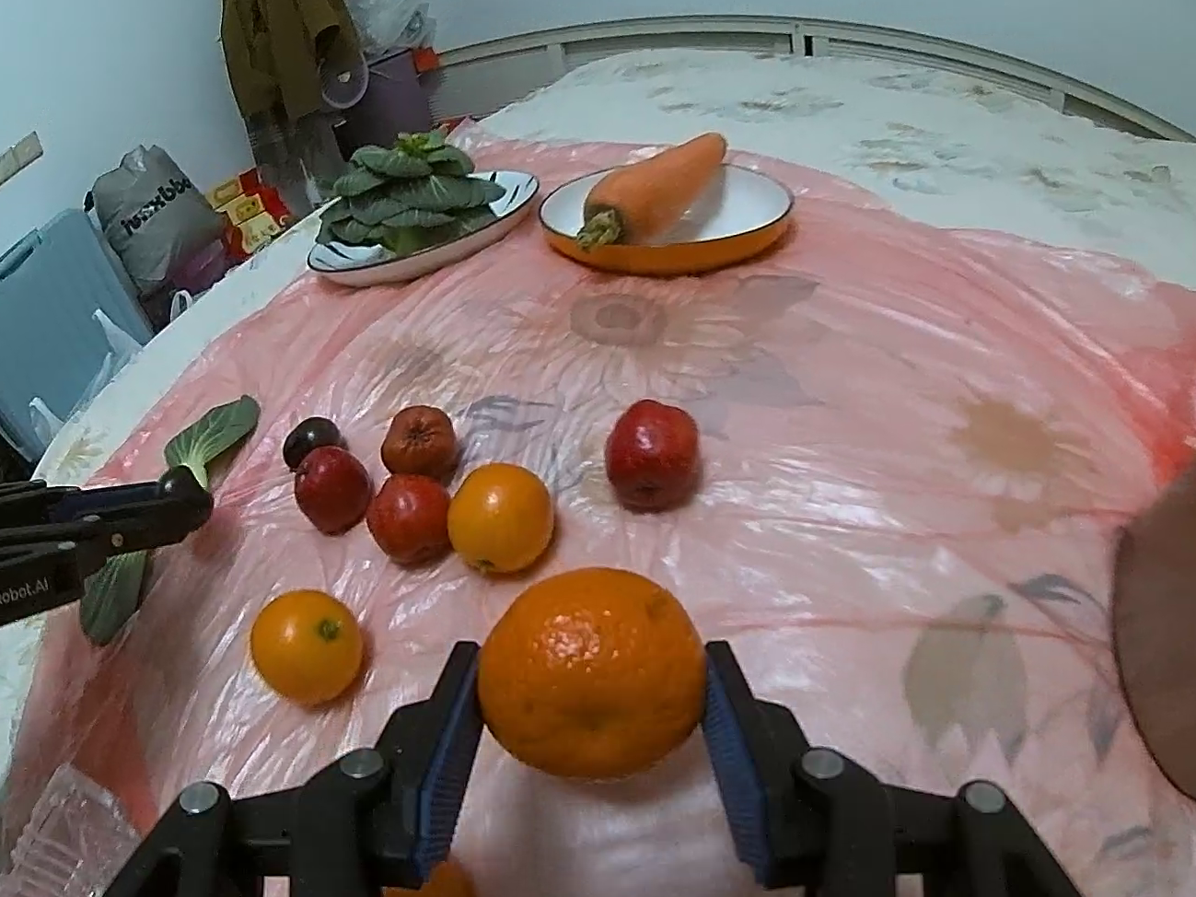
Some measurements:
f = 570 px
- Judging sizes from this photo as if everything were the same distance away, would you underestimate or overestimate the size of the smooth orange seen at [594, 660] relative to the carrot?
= overestimate
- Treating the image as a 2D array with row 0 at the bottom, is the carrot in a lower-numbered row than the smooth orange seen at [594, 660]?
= no
